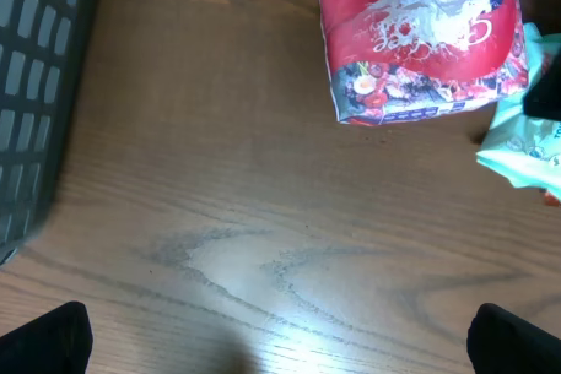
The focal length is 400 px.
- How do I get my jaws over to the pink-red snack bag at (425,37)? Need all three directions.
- Right by 9.9 cm, up by 4.5 cm and forward by 21.1 cm
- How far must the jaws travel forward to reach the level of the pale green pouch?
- Approximately 18.8 cm
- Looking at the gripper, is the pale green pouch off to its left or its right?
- Right
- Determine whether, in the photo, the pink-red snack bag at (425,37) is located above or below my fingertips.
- Above
